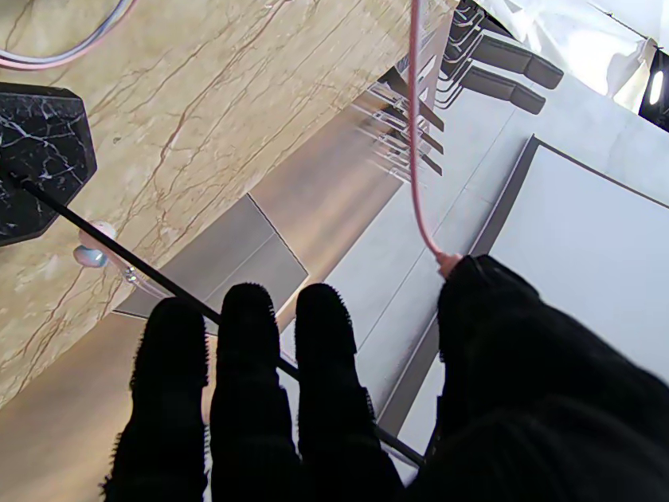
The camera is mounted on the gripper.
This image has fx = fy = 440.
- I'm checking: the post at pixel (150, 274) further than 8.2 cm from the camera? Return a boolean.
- True
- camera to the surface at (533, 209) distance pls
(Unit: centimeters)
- 79.6 cm
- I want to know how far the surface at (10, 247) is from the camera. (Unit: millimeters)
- 256 mm
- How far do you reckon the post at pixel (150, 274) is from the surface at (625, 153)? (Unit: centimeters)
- 113.3 cm
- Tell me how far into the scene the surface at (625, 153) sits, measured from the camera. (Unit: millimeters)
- 1001 mm
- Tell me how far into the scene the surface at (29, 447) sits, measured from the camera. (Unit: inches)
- 14.7 in
